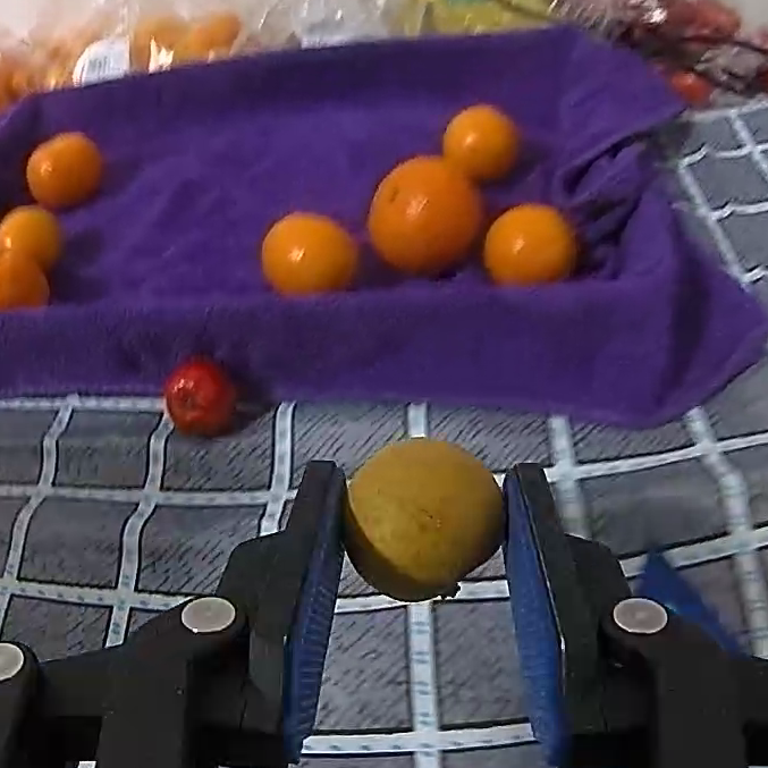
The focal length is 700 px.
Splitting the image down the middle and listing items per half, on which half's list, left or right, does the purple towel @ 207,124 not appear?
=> right
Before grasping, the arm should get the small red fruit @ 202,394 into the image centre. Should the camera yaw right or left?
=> left
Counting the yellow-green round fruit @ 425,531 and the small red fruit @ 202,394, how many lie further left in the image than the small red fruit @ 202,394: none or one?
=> none
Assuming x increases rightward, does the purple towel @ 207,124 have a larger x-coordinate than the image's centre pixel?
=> no
